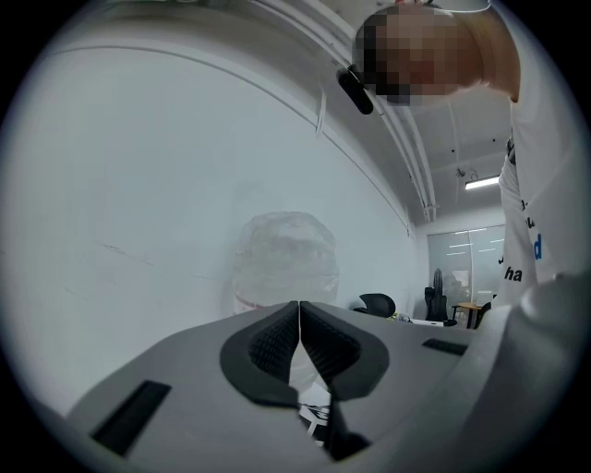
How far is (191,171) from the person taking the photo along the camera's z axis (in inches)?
13.62

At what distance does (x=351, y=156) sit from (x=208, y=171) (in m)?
1.056

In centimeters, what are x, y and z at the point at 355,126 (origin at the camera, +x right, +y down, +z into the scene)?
(63.7, -118.3, 122.8)

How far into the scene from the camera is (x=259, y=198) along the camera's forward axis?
48.4 cm

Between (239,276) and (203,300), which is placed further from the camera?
(203,300)

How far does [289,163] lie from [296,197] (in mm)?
162

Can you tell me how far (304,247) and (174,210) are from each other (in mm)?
371

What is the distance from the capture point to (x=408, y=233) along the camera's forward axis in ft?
7.439

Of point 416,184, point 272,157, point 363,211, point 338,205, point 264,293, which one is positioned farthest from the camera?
point 416,184

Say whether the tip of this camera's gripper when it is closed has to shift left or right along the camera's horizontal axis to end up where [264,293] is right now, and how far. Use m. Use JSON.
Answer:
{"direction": "left", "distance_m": 0.065}

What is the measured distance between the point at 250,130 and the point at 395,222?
1952mm

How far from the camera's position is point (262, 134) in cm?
51.8

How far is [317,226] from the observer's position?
0.991 feet

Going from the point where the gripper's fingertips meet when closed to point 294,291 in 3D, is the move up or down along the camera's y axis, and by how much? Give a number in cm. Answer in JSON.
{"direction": "down", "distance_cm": 4.9}

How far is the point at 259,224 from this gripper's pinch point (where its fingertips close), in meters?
0.186

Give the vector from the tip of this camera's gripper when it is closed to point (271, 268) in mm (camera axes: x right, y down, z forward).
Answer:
(-53, 7, 129)

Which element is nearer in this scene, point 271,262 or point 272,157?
point 271,262

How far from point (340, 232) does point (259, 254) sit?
0.614 metres

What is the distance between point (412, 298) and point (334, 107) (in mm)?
3659

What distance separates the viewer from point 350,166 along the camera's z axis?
977 millimetres

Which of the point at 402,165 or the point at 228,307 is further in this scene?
the point at 402,165

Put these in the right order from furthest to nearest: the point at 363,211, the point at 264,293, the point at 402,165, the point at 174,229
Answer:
1. the point at 402,165
2. the point at 363,211
3. the point at 174,229
4. the point at 264,293

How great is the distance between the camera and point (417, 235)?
9.933ft

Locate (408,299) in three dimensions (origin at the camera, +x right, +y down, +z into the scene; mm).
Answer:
(2114, 1240, 2069)

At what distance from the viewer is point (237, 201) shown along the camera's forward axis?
1.421 feet

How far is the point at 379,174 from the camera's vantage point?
1.487 meters

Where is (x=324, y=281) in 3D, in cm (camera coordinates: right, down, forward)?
(5.5, 9.3, 26.5)
